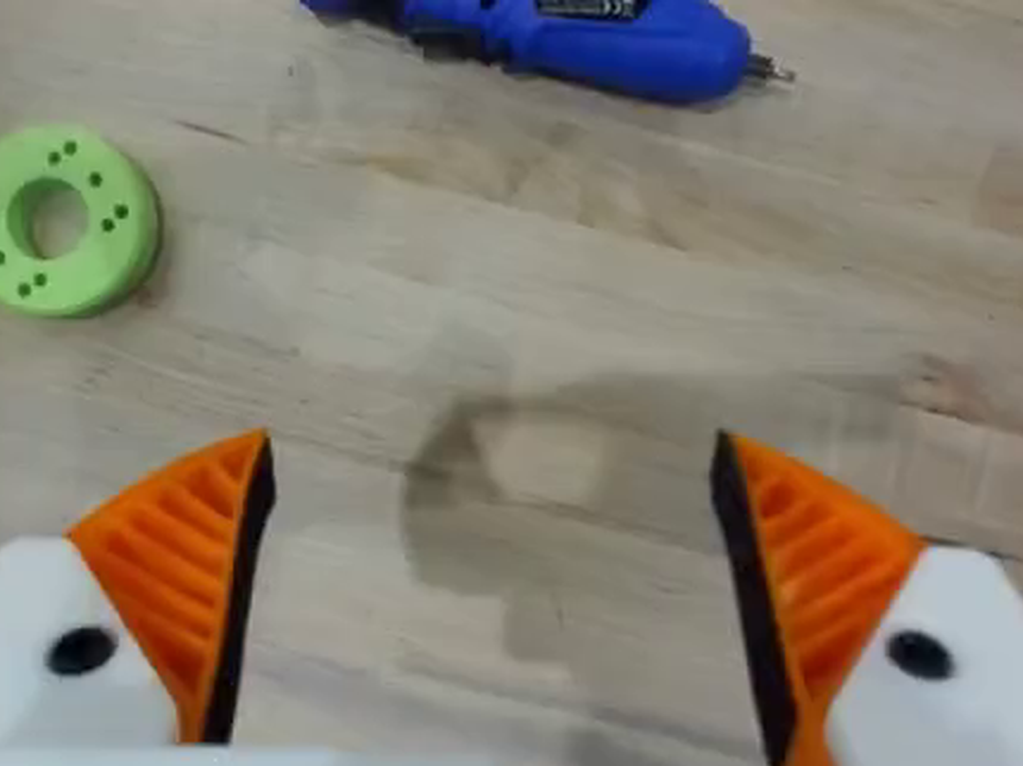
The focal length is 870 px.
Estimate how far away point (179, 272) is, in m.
0.421
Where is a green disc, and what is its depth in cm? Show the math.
Location: (48, 158)
Edge pixels: (58, 127), (58, 315)
Size in pixels = 315 - 127 = 188 px
Real size: about 8.7 cm
Depth = focal length * real size / size in pixels = 870 * 8.7 / 188 = 40.3 cm
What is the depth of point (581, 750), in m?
0.417
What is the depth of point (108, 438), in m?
0.422
